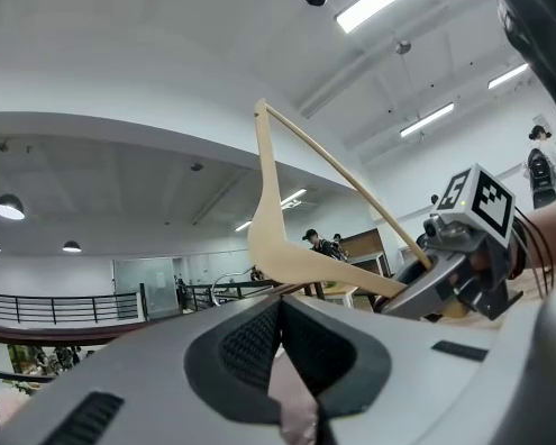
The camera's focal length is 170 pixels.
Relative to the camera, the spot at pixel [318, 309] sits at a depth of 0.09 m.
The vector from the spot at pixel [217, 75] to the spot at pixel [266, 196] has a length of 2.22 m.
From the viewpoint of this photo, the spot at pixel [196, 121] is 1.15 m away.
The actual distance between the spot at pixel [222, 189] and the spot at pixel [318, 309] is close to 4.08 m.
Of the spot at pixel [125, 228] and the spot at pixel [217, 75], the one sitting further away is the spot at pixel [125, 228].
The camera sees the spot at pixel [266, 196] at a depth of 0.22 m.
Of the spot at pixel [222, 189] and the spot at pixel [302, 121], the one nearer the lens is the spot at pixel [302, 121].
